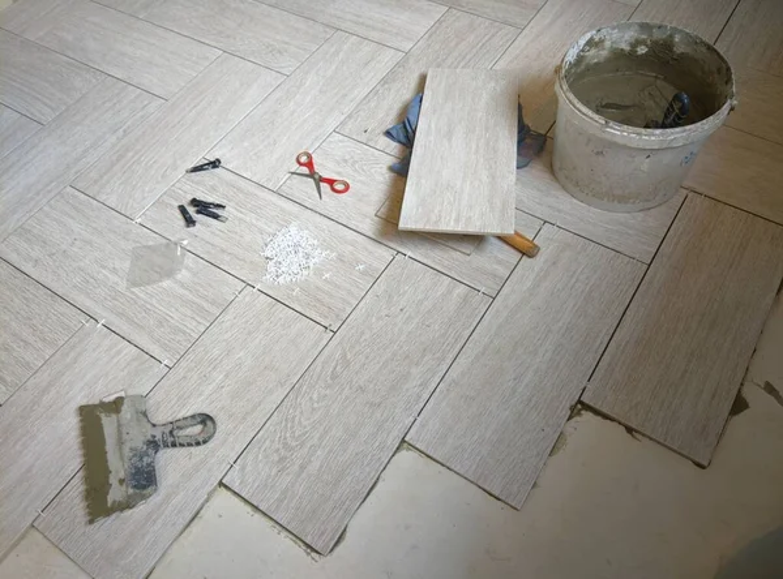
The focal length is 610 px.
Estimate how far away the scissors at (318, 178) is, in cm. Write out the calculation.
Edge pixels: (296, 156), (344, 194)
True span parallel to the image plane ≈ 14.6 cm
Span in pixels = √((344 - 296)² + (194 - 156)²) = 61 px
Distance = focal length × true span / span in pixels = 610 × 14.6 / 61 = 146.0 cm
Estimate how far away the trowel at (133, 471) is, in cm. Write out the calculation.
Edge pixels: (79, 433), (215, 433)
True span parallel to the image plane ≈ 25.1 cm
Span in pixels = 215 - 79 = 136 px
Distance = focal length × true span / span in pixels = 610 × 25.1 / 136 = 112.6 cm
